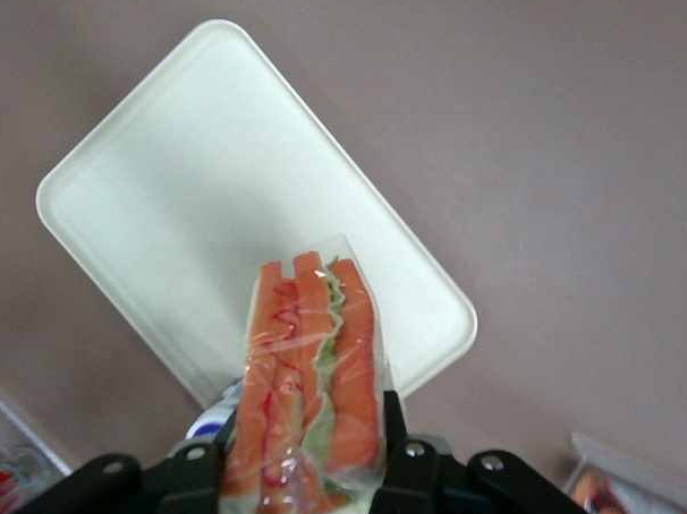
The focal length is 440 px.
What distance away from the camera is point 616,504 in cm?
35.5

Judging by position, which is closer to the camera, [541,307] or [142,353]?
[541,307]

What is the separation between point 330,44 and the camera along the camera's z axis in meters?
0.394

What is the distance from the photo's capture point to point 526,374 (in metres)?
0.415

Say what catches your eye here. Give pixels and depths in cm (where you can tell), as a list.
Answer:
- tray [188, 204]: 41.9 cm
- clear-wrapped sandwich [308, 384]

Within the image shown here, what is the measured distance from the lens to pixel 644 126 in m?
0.380

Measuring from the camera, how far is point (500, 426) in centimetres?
42.3

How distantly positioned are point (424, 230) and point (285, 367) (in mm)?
290

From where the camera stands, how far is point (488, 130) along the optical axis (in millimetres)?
391

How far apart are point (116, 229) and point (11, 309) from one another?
146 mm

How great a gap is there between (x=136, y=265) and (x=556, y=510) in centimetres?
42.7

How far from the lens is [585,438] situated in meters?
0.418

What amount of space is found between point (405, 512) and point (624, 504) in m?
0.398

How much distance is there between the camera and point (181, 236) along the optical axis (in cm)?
42.3

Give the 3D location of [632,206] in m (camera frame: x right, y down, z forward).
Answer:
(0.262, -0.046, 0.389)

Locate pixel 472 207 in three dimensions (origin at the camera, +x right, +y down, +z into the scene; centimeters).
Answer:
(11.8, -4.5, 40.0)

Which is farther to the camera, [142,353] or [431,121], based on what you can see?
[142,353]
